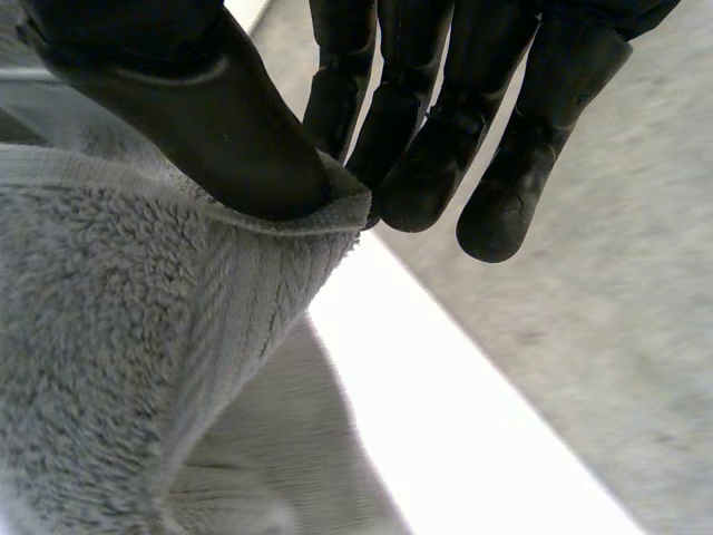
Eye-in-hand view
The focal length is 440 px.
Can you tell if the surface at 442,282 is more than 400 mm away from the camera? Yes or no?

yes

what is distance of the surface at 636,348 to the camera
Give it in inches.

22.8

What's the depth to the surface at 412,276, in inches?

28.6

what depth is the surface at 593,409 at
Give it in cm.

60.7

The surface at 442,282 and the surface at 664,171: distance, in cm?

33.3

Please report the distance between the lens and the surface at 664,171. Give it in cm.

56.0

